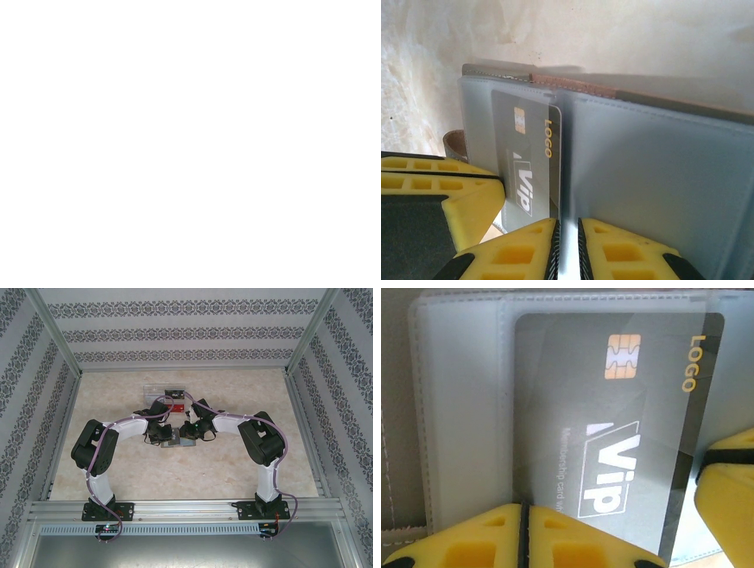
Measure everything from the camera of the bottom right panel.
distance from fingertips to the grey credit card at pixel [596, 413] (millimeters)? From the fingertips, the distance to the grey credit card at pixel [596, 413] comes to 36 millimeters.
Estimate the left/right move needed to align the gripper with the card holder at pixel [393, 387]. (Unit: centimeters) To be in line with the card holder at pixel [393, 387], the fingertips should slide 2.8 centimeters to the left.
